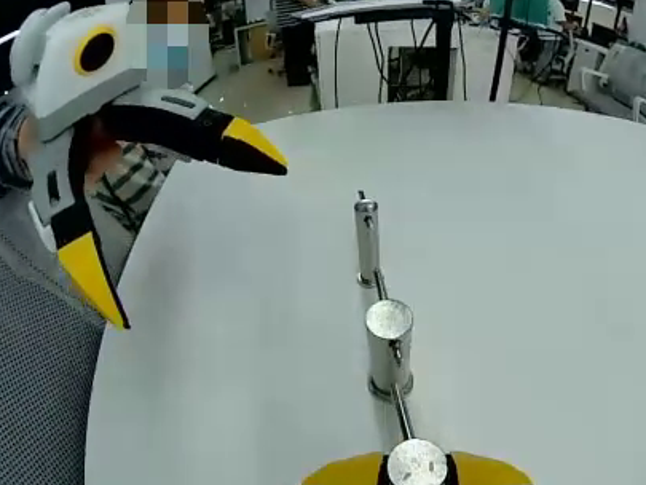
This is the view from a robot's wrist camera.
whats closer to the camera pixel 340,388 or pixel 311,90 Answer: pixel 340,388
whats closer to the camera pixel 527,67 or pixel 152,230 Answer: pixel 152,230
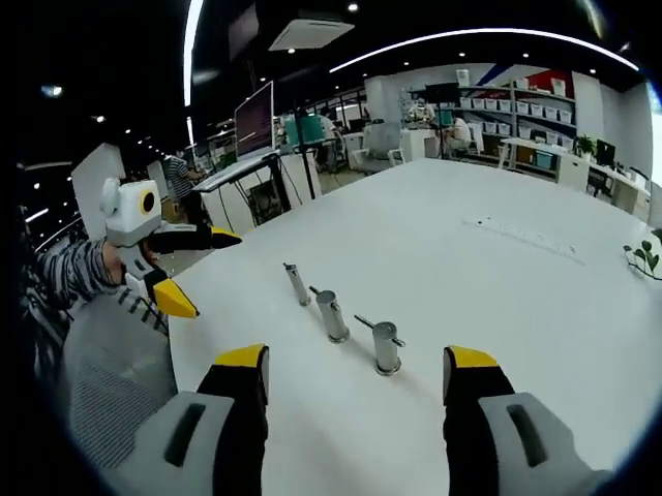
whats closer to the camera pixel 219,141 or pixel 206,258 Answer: pixel 206,258
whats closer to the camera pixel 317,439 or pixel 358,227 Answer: pixel 317,439
